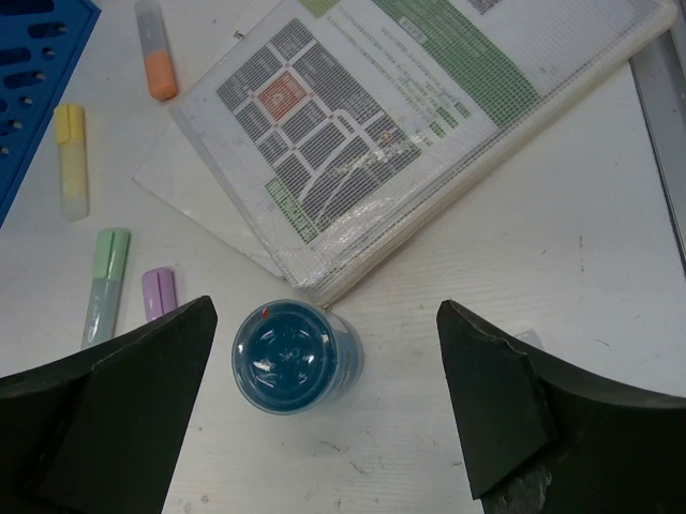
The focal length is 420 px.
farther one between the spot at pixel [107, 459] and the spot at pixel [626, 51]: spot at pixel [626, 51]
est. distance the spot at pixel [547, 384] to the spot at pixel [387, 383] (cm): 21.5
the spot at pixel [66, 187]/the spot at pixel [460, 418] farther from lens: spot at pixel [66, 187]
distance between the spot at pixel [66, 187] and the spot at pixel [460, 418] (cm): 40.1
the spot at pixel [547, 384] range from camera (cm): 7.7
distance from camera to the spot at pixel [387, 383] (cm): 28.4
lens-to-spot at pixel [183, 387] distance (cm): 12.3
